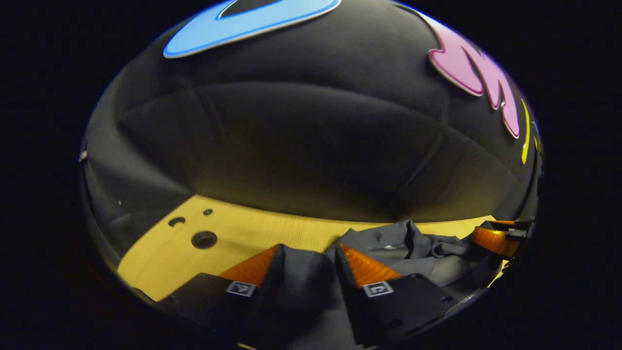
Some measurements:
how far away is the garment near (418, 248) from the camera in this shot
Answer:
7.9 inches
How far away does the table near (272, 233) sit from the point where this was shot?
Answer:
10.0 inches
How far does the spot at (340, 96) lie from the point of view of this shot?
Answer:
5.3 inches
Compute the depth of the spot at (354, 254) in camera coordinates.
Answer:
4.4 inches
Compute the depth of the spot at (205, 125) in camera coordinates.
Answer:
6.6 inches
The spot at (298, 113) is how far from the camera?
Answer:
6.0 inches
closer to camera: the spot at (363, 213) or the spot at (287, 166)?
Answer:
the spot at (287, 166)
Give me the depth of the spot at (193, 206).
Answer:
11.1 inches
